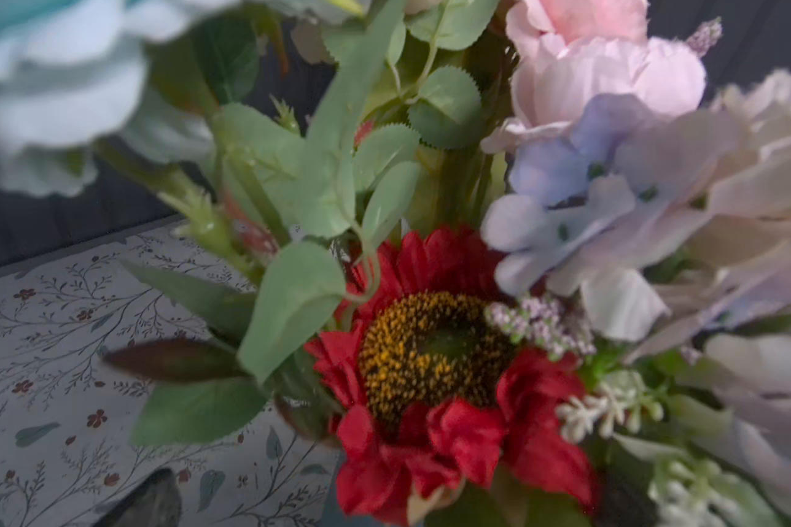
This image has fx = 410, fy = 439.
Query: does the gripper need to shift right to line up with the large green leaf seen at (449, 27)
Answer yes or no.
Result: Yes.
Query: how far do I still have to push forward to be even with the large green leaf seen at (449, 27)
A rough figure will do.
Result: About 11 cm.
